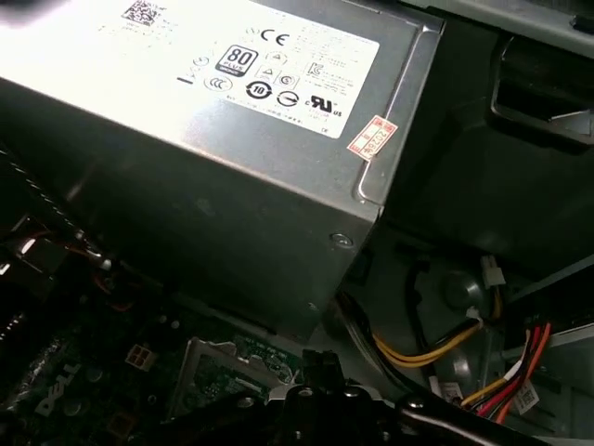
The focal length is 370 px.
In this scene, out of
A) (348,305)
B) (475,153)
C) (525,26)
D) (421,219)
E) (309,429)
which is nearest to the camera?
(309,429)

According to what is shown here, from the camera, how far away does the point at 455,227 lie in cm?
22.8

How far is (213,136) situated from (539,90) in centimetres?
9.8

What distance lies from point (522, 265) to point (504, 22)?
0.554ft

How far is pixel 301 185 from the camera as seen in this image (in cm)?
8.6

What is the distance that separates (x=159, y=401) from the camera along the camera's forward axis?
185 millimetres

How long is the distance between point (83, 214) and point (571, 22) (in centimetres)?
19.9

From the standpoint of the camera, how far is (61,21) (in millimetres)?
104

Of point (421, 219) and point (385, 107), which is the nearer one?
point (385, 107)

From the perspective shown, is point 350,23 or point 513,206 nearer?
point 350,23

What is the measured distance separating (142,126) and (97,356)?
153mm

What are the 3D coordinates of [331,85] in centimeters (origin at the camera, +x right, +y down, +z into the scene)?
(1.0, -3.9, 10.2)

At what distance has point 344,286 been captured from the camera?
0.233 meters

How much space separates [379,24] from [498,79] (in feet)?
0.134

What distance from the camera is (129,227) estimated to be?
6.27 inches

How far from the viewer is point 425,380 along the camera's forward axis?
0.208 meters

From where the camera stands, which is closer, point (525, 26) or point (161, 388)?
point (525, 26)

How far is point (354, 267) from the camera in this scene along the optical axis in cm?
23.9

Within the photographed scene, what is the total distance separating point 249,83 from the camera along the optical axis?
0.100 metres

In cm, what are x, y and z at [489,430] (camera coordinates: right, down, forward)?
(4.6, 4.8, 8.6)

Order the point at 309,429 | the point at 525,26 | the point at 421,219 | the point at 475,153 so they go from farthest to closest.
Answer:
the point at 421,219, the point at 475,153, the point at 525,26, the point at 309,429

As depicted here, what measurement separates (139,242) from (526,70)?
0.167 m

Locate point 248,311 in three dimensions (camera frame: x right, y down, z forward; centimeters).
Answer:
(-2.7, 4.5, 20.0)
